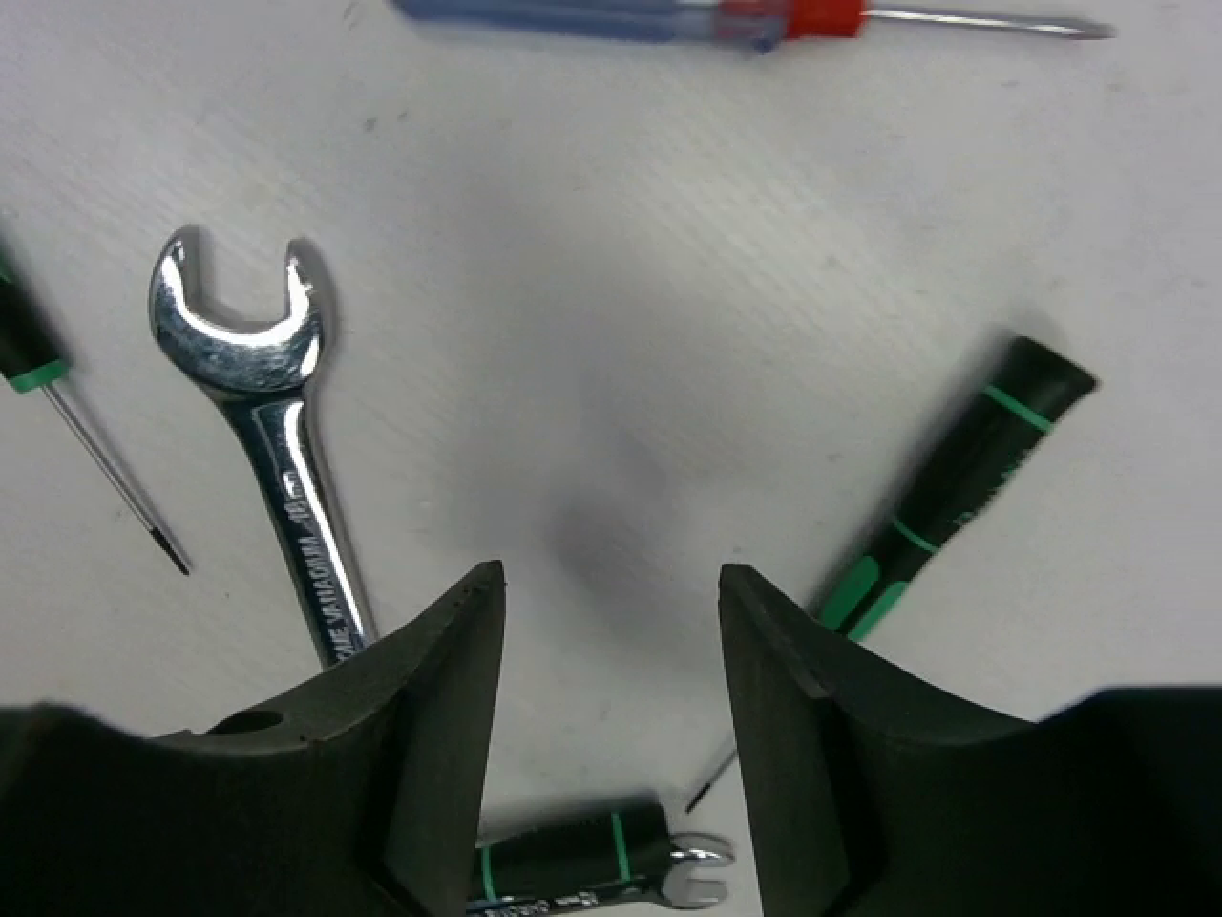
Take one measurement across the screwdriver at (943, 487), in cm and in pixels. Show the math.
Physical size ≈ 1.8 cm
Edges: (921, 467), (976, 517)
Size in pixels = √((976 - 921)² + (517 - 467)²) = 74 px
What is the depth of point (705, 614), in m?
0.187
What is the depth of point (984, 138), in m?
0.152
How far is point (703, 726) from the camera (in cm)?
19.9
